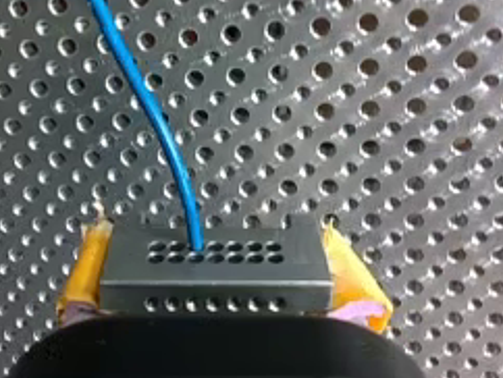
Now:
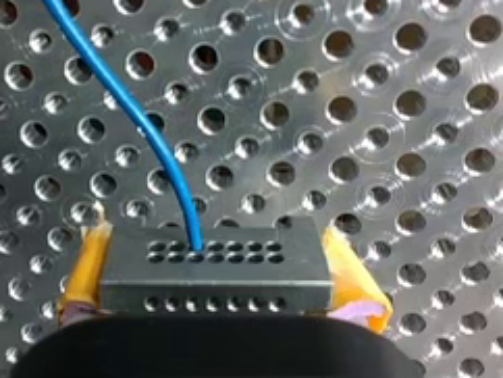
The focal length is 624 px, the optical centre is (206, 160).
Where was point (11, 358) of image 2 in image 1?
hidden
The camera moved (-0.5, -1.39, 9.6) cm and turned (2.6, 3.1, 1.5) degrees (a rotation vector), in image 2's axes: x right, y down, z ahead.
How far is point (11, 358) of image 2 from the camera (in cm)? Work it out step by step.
Match in image 1: hidden, so can't triangulate
Estimated depth ≈ 24.8 cm
